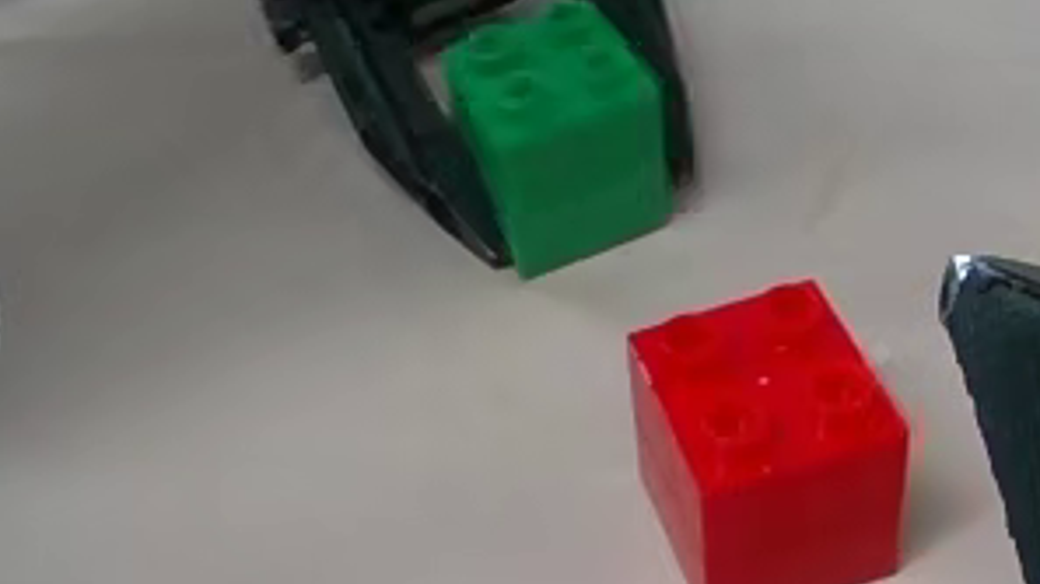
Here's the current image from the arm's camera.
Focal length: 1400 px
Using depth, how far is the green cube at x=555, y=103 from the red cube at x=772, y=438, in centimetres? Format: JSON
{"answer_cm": 8.0}

